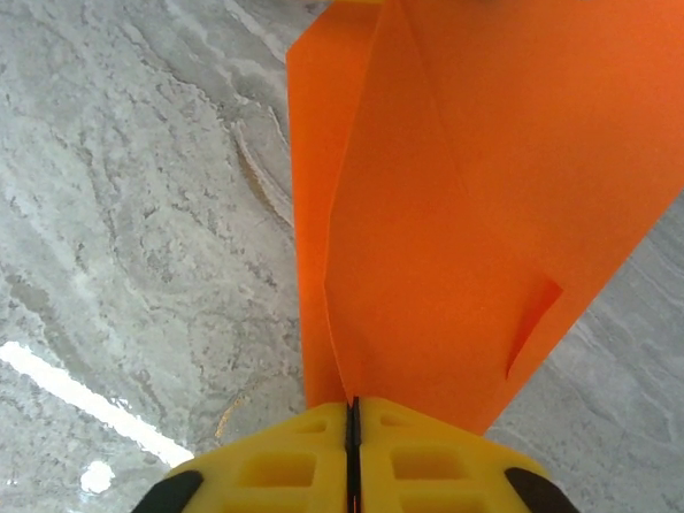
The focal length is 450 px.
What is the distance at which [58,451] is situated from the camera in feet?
0.329

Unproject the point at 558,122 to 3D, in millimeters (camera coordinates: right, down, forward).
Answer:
(53, -33, 108)

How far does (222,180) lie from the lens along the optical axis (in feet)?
0.347

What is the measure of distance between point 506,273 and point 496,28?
0.197 feet

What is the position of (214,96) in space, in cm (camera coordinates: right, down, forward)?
(-3.0, -3.8, 10.7)

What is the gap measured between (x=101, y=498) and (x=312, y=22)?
12.1 cm

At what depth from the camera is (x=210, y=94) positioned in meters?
0.107

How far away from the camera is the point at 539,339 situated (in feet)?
0.350

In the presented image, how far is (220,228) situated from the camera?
105 mm

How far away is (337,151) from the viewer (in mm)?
105

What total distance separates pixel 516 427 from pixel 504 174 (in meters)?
0.061

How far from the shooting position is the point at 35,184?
0.103 m

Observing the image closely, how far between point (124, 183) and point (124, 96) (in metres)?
0.021

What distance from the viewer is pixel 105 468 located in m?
0.101

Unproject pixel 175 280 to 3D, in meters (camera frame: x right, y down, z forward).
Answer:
(-0.038, 0.005, 0.104)

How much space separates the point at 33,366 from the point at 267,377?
5.2 cm

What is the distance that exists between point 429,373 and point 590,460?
4.6cm

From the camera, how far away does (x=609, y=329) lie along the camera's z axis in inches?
4.30
